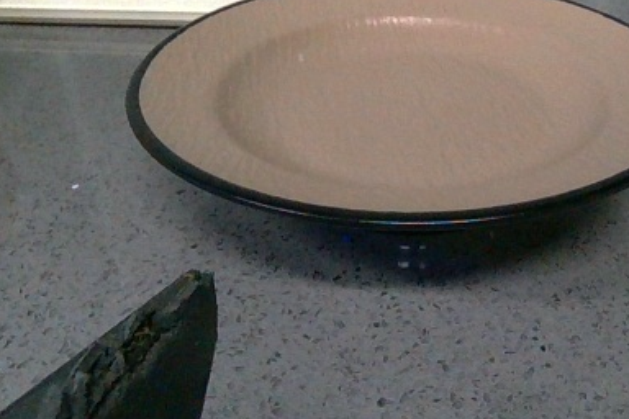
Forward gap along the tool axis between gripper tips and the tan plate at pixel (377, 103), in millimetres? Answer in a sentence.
It's 194 mm.
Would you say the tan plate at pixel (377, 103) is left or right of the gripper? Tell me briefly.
Left, that's it.
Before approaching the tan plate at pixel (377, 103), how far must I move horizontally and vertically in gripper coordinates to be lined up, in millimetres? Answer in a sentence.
Move the gripper 25 mm left and 64 mm down.
